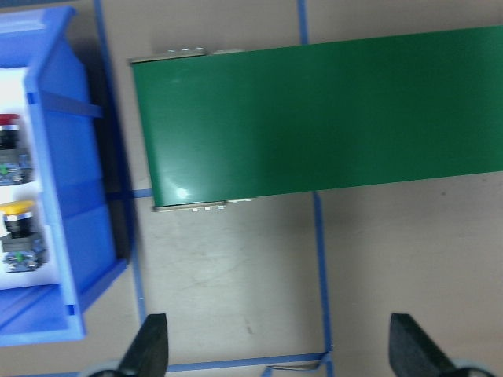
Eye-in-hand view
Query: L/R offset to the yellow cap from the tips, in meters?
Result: left: 0.277 m
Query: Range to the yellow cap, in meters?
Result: approx. 0.409 m
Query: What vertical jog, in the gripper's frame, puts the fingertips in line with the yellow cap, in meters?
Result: up: 0.009 m
